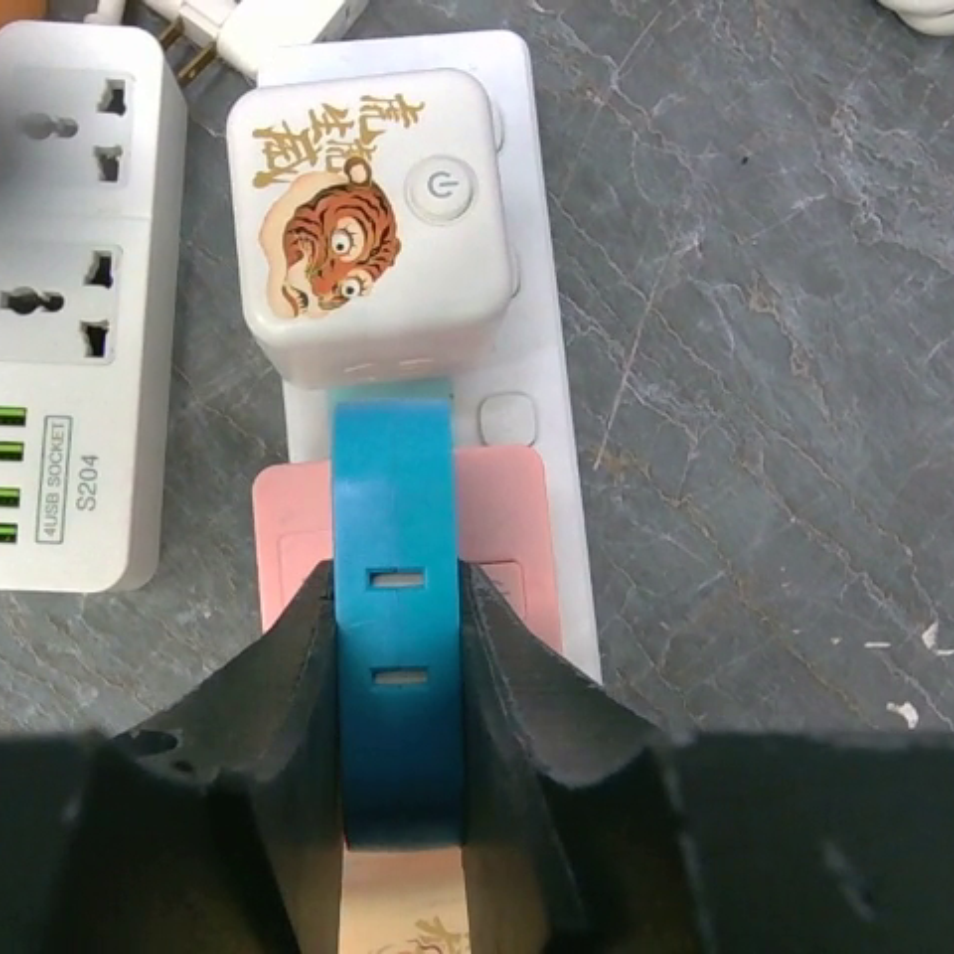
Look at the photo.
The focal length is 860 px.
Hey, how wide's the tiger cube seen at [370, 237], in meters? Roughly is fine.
Around 0.05m
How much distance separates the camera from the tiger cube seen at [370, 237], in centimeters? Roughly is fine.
Around 18cm
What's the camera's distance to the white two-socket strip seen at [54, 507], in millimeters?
Around 227mm
